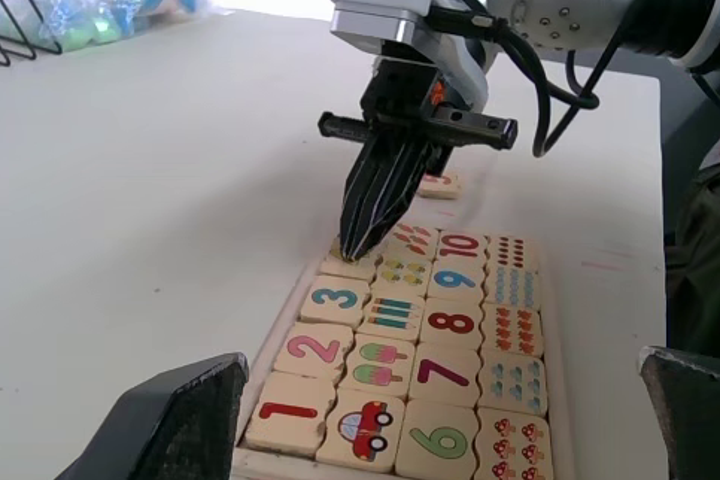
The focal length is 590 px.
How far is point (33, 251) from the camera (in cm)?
29.6
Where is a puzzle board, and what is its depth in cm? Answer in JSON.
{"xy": [409, 388], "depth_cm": 23.9}
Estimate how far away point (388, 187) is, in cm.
30.6
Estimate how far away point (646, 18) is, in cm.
31.5
